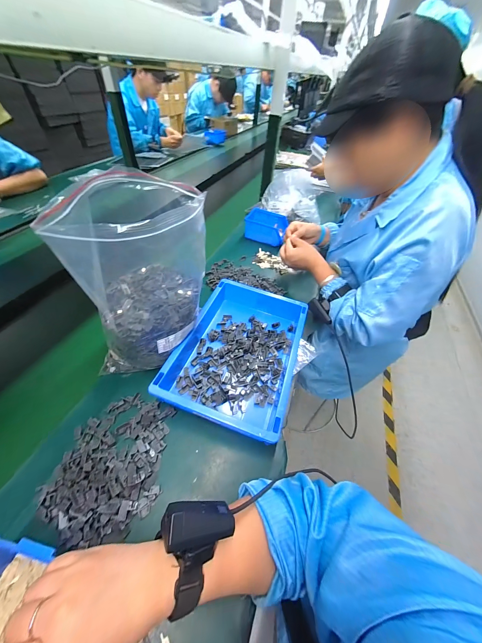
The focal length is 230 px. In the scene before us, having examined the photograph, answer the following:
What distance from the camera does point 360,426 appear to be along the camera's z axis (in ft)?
3.676

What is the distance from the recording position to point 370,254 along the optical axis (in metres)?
0.474

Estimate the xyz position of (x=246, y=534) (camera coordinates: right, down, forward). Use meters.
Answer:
(0.006, 0.239, 0.263)

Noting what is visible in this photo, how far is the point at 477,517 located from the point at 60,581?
4.719ft

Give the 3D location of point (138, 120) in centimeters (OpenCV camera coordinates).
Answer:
(-73.5, -143.7, 168.0)

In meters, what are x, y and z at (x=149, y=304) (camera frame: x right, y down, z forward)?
(-0.149, -0.028, 0.381)

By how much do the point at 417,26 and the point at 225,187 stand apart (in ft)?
4.889

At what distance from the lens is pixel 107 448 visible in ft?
1.161

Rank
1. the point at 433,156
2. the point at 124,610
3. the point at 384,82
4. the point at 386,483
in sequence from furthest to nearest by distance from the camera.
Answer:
the point at 386,483 → the point at 433,156 → the point at 384,82 → the point at 124,610

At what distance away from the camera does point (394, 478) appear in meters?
1.024

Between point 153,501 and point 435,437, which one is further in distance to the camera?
point 435,437

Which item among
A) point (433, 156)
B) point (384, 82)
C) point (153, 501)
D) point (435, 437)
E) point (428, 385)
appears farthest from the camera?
point (428, 385)

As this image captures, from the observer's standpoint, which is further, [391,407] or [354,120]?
[391,407]

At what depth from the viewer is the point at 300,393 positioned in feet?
3.880

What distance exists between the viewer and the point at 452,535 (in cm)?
89.3

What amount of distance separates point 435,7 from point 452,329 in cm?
170.6

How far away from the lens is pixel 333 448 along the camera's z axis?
1047 mm

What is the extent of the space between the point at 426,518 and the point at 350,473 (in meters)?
0.318

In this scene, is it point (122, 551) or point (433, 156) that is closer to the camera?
point (122, 551)

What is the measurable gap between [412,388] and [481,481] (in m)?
0.457

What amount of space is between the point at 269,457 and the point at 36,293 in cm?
66.1

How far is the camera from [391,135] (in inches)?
16.06

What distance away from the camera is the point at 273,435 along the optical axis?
0.334 metres
